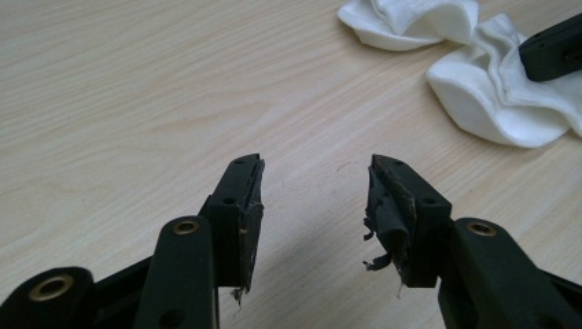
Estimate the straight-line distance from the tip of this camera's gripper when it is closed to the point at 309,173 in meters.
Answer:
0.04

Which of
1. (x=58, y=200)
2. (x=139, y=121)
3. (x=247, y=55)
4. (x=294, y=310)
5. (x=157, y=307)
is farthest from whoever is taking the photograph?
(x=247, y=55)

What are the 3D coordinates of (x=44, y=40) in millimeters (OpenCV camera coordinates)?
(-178, -90, 214)

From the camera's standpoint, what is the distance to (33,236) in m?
0.13

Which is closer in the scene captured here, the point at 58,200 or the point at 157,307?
the point at 157,307

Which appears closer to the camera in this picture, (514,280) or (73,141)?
(514,280)

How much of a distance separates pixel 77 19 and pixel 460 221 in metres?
0.29

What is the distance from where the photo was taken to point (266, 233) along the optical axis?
13.3 centimetres

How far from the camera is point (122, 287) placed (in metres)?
0.06

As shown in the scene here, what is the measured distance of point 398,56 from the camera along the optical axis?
0.20 m

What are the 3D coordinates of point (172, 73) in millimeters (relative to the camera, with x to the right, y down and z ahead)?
(-78, -60, 194)

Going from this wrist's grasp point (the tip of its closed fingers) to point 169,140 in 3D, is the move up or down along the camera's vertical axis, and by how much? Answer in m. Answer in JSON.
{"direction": "up", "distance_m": 0.021}

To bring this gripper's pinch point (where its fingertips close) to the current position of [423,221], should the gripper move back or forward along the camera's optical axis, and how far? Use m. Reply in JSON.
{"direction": "back", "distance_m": 0.041}

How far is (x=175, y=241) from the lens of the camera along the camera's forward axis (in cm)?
6.4

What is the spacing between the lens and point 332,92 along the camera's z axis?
0.18 metres

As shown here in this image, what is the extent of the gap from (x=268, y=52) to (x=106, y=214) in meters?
0.14

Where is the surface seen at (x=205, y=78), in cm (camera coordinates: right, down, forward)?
(-5.5, -5.5, 19.0)

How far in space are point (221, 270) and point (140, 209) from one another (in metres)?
0.08

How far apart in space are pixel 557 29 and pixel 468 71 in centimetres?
5.4

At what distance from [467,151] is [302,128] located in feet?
0.29

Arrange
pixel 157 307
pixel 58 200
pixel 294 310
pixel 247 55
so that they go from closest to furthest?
pixel 157 307, pixel 294 310, pixel 58 200, pixel 247 55

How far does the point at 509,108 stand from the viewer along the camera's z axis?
16.7 centimetres

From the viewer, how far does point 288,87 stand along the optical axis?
0.19 m

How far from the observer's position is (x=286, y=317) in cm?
11.5

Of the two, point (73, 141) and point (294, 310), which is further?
point (73, 141)

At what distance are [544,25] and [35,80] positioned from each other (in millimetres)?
362

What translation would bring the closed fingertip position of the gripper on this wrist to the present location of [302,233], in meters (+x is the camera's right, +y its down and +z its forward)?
(-0.004, 0.023, 0.020)
